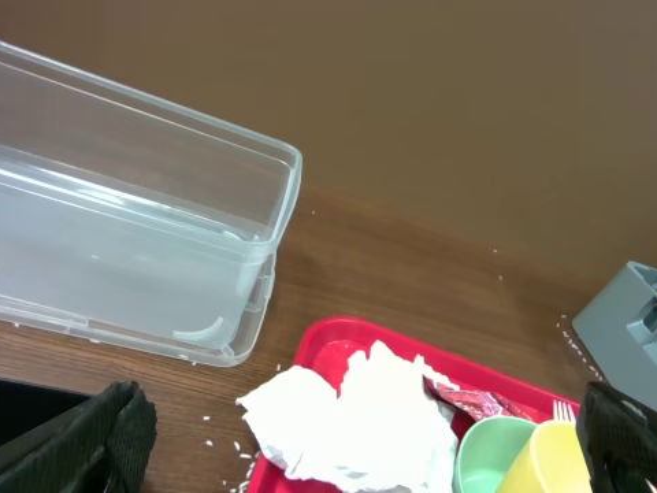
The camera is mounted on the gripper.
Relative to the camera, the spot at pixel (507, 76) sits at a depth of 53.5 centimetres.
From the camera's viewpoint, the closer of the spot at pixel (270, 215) and the spot at pixel (590, 225) is the spot at pixel (270, 215).
The distance between the lens and the spot at pixel (148, 36) is 53.6 centimetres.
As the crow flies, the spot at pixel (372, 85) to the spot at pixel (322, 238) is 20.7 centimetres.
The distance between the lens and the spot at pixel (408, 143) is 58.5 centimetres.
The estimated distance from the spot at pixel (507, 76) to the spot at pixel (408, 143) is 14.7 centimetres.
Relative to the camera, the spot at pixel (372, 85) sits at a depth of 55.0 centimetres.
Along the camera's viewing axis, the spot at pixel (322, 238) is 50.2 centimetres out.
